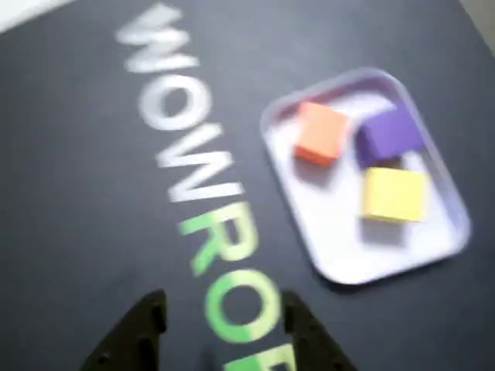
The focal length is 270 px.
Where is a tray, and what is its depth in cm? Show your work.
Location: (340, 267)
Opposite edges: (327, 81), (403, 272)
Size in pixels = √((403 − 327)² + (272 − 81)²) = 206 px
Actual size ≈ 11.1 cm
Depth = focal length × actual size ÷ size in pixels = 270 × 11.1 ÷ 206 = 14.5 cm
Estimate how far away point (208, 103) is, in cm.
16.6
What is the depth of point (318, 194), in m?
0.154
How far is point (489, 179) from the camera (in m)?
0.151
